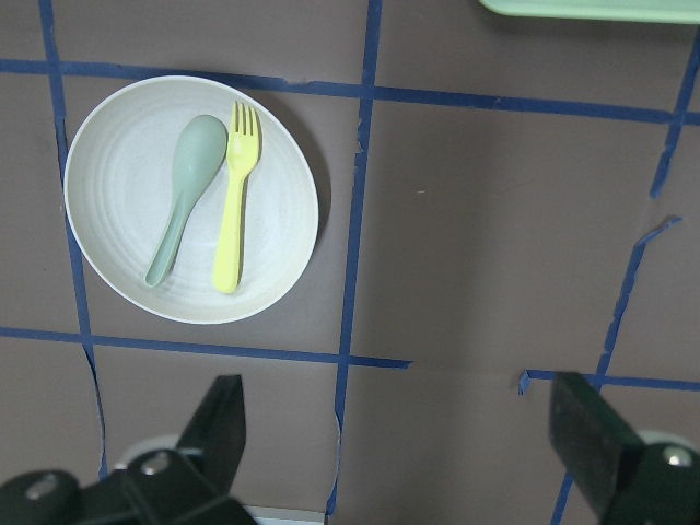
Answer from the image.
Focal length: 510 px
Does reaching the plate at [120, 263] mean moving the hand left or right?
left

Identify whether the fork at [232, 197] is left or right of the gripper in the image.
left

What is the up/down distance the TCP must travel in the tool frame to align with the fork at [232, 197]?
up by 3.6 cm

How much should the end effector move right or left, up or down, and forward or back to get to the spoon at [181, 197]?
left by 16.0 cm, up by 3.6 cm, forward by 25.9 cm

Estimate depth: the plate at [120, 263].
42.5 cm

